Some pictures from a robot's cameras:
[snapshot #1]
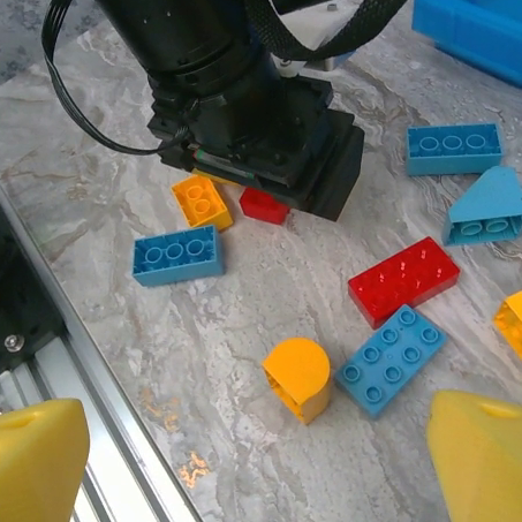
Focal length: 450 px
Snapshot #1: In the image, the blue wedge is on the right.
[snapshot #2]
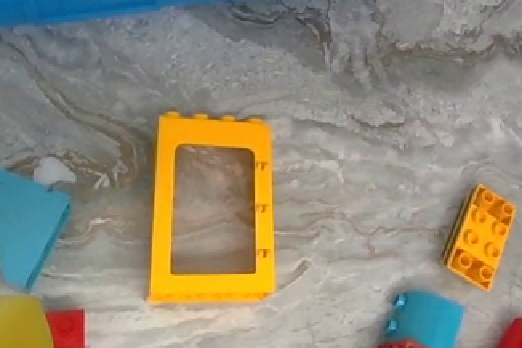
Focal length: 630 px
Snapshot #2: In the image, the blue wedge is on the left.
